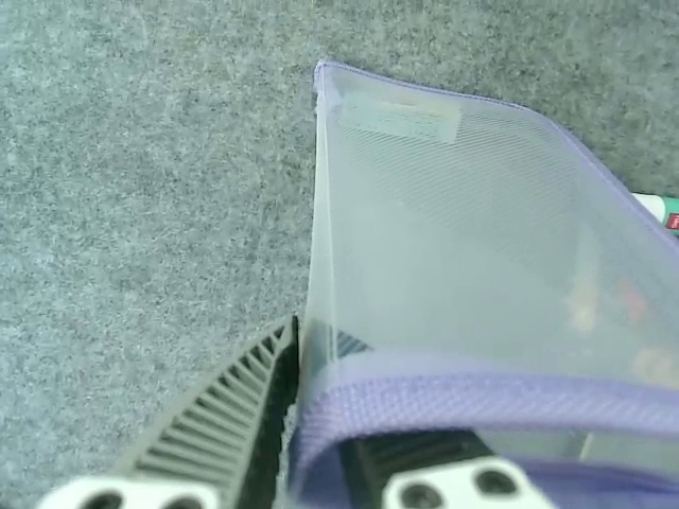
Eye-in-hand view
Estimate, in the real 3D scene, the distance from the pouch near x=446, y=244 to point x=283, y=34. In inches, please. Somewhere around 6 in.
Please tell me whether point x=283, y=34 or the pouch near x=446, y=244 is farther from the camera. Point x=283, y=34 is the more distant one.
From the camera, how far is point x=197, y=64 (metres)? The camera is 0.26 m from point x=197, y=64.
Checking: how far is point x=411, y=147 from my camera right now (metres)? 0.24 m or so.
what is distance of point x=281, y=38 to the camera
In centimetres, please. Somewhere near 26 cm.
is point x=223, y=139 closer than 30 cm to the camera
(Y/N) Y
